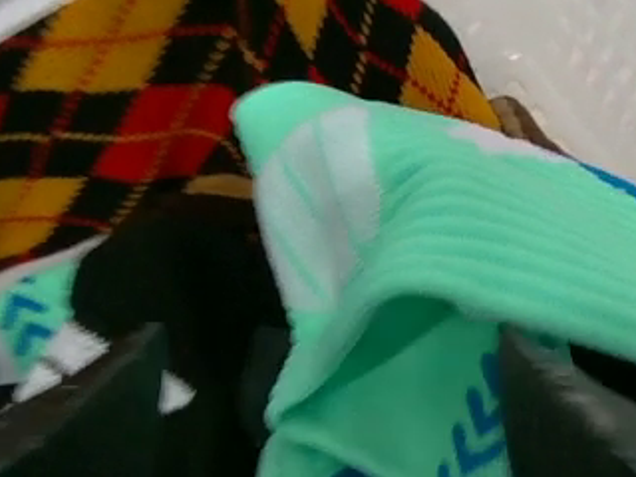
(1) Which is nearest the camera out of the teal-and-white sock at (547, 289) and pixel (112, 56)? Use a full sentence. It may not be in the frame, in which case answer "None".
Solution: Of the teal-and-white sock at (547, 289) and pixel (112, 56), the one in front from the camera's view is the teal-and-white sock at (547, 289).
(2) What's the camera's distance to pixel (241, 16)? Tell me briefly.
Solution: From the viewpoint of this photo, pixel (241, 16) is 22.6cm away.
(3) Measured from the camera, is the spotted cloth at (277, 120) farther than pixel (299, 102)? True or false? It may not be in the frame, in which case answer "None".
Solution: None
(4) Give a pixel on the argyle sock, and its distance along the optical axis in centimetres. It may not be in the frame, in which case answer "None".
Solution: (152, 48), 23.6cm
